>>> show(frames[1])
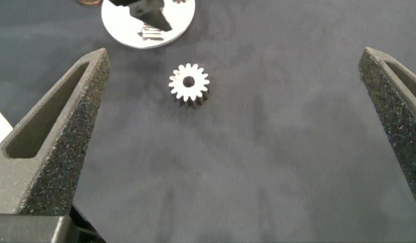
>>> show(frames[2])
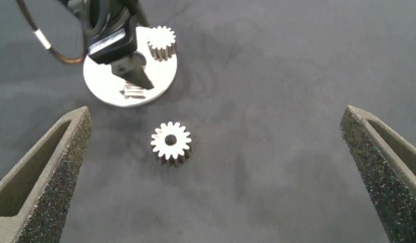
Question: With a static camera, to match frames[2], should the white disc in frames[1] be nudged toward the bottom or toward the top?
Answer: Toward the bottom

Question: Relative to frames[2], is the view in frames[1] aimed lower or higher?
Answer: Lower

